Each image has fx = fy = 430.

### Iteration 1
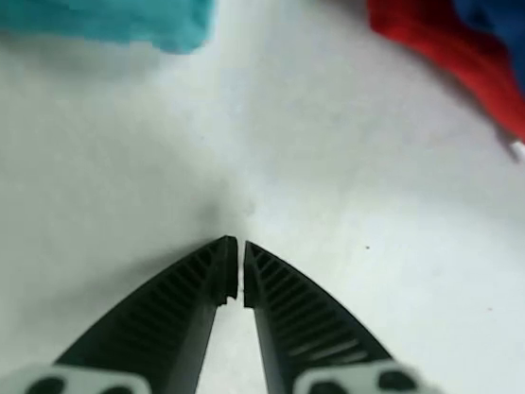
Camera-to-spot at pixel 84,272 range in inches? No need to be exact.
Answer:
~4 inches
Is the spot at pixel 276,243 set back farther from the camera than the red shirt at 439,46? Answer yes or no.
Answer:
Yes

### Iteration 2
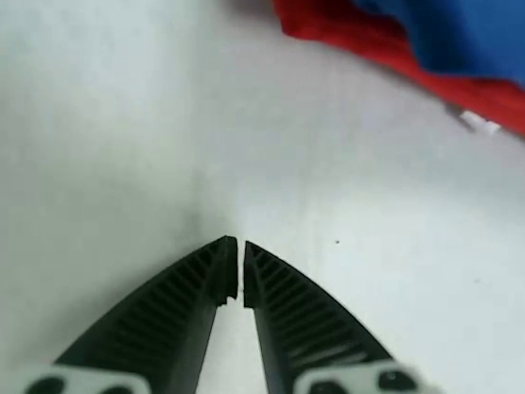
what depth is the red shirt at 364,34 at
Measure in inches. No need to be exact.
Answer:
~4 inches
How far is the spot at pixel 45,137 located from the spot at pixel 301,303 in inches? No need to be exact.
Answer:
~3 inches
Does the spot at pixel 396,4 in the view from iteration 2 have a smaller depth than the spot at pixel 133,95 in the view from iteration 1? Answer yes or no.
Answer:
Yes

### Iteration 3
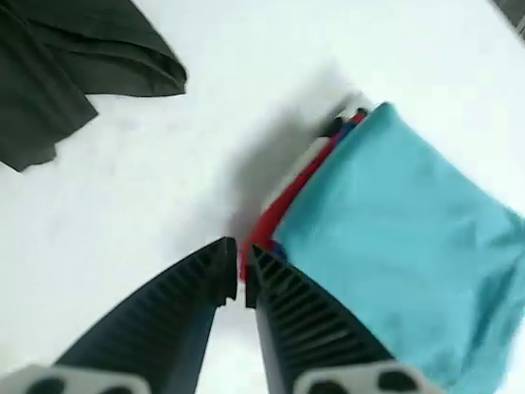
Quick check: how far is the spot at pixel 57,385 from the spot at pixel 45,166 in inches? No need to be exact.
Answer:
~8 inches
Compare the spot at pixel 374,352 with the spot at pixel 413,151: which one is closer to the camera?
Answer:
The spot at pixel 374,352
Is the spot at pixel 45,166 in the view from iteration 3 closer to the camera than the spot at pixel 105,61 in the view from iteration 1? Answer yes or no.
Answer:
No
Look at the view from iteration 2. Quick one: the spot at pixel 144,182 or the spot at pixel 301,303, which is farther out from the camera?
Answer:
The spot at pixel 144,182
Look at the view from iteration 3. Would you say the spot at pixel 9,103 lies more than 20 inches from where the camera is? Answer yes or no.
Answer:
No
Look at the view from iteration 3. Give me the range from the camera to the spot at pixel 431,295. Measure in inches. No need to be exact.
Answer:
~10 inches
